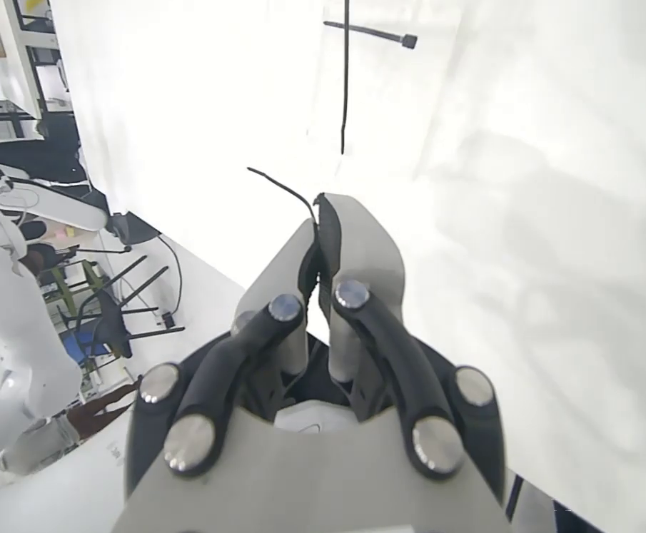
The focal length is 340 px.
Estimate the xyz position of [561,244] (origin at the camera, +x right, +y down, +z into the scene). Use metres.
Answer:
(0.108, -0.011, 0.143)

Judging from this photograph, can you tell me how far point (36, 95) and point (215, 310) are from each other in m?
1.468

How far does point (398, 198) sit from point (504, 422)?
14.2cm

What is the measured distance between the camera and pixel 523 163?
0.460 feet

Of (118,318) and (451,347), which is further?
(118,318)

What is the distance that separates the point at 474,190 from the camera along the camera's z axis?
15.9 cm

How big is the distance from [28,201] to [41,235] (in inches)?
38.65

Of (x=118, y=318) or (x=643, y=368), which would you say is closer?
(x=643, y=368)

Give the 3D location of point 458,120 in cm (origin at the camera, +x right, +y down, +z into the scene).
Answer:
(6.9, -7.4, 15.1)

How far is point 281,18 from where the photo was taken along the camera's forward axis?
0.200 metres

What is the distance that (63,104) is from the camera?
8.452 feet

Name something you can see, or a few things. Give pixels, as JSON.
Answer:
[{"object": "black zip tie", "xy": [285, 188]}]

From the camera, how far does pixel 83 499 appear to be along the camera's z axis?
1.300 ft

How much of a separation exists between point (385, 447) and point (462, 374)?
0.071 feet

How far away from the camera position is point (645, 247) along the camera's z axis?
124 millimetres

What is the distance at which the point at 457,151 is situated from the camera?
0.157m

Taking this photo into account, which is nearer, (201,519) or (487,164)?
(201,519)

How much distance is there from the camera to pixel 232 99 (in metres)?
0.266
